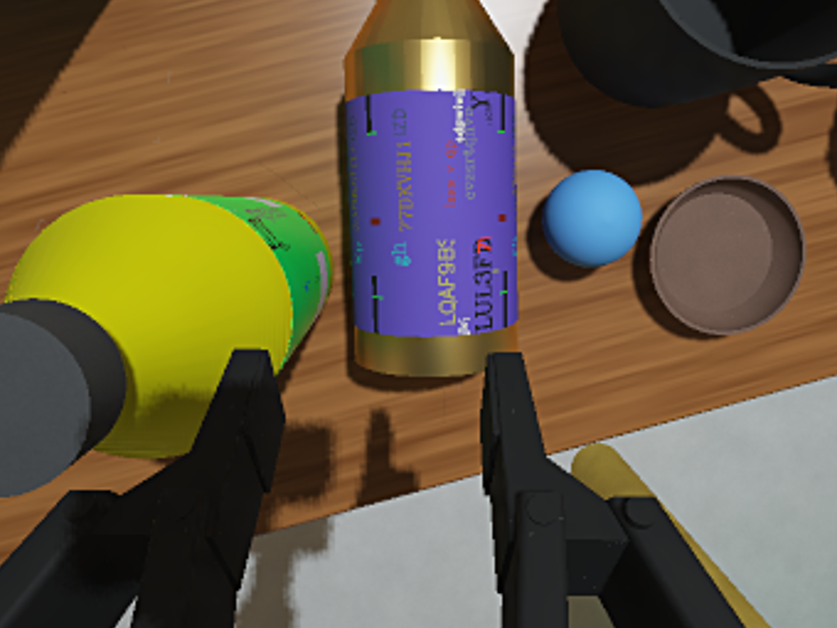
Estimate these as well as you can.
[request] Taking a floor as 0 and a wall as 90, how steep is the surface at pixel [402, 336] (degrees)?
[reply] Approx. 25 degrees
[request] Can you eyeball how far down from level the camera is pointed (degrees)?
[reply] Approx. 79 degrees
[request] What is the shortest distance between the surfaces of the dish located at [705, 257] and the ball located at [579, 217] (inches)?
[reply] Approx. 0.4 inches
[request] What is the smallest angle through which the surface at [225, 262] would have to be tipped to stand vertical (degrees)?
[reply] Approx. 28 degrees
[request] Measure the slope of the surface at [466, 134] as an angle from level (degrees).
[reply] Approx. 19 degrees
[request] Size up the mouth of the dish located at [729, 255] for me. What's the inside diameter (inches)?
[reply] Approx. 2.8 inches
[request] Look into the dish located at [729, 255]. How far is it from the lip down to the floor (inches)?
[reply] Approx. 0.5 inches
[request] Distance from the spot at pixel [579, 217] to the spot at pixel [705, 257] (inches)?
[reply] Approx. 3.3 inches
